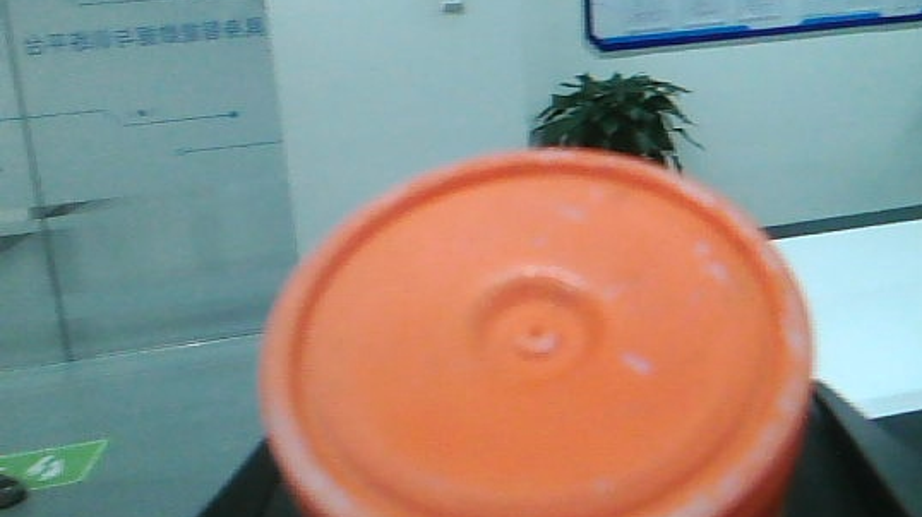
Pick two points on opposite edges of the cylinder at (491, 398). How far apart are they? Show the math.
Real size ≈ 4.9 cm
Edges: (261, 398), (808, 398)
Size in the image = 808 - 261 = 547 px
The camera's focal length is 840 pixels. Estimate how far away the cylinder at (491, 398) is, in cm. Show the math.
Distance = focal length · real size / size in the image = 840 · 4.9 / 547 = 7.5 cm
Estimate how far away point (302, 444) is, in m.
0.073
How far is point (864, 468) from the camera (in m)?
0.087
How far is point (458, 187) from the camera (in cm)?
9.1
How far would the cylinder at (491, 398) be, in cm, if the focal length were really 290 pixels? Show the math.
Distance = focal length · real size / size in the image = 290 · 4.9 / 547 = 2.6 cm
